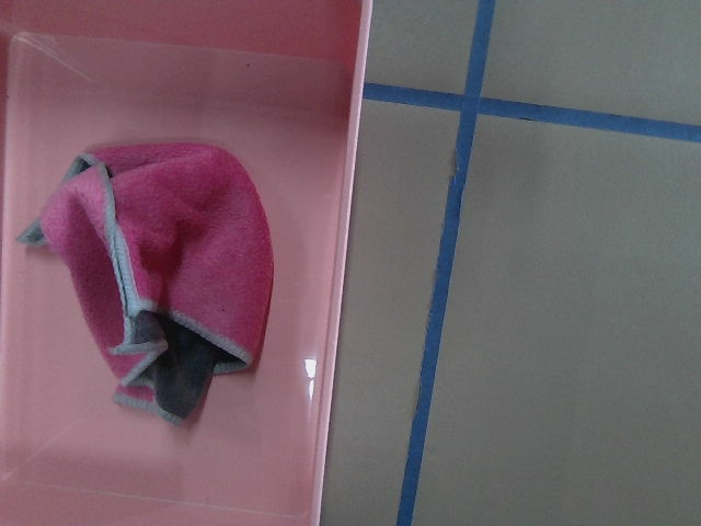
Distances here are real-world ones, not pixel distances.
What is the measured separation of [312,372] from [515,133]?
20.3cm

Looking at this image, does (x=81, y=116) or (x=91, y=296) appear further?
(x=81, y=116)

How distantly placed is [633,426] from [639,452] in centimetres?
1.8

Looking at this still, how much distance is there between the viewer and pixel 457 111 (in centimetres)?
32.0

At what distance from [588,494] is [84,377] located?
0.351 meters

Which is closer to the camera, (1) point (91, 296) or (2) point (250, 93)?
(1) point (91, 296)

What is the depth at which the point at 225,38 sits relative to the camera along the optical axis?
31.0 cm

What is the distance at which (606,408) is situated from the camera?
0.336 m

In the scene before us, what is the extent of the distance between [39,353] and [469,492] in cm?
30.7

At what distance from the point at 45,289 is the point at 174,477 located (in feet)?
0.507

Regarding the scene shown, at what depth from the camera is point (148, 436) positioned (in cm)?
34.7

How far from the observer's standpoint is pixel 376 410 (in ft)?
1.119

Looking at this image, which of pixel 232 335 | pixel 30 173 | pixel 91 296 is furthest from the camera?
pixel 30 173

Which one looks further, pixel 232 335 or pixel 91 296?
pixel 232 335

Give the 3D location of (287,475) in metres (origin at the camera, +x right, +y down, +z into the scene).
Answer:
(-0.044, 0.146, 0.346)

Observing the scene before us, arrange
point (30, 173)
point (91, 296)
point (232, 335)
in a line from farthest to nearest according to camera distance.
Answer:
point (30, 173), point (232, 335), point (91, 296)

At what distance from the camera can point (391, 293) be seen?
33.3 cm

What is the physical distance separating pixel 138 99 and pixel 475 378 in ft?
0.935

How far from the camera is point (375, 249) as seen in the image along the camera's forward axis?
13.02 inches

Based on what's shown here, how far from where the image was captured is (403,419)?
341mm

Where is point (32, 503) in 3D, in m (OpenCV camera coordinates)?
(-0.219, 0.166, 0.344)

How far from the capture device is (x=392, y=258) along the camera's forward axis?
1.086ft

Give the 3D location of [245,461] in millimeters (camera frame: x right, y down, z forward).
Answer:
(-72, 137, 346)
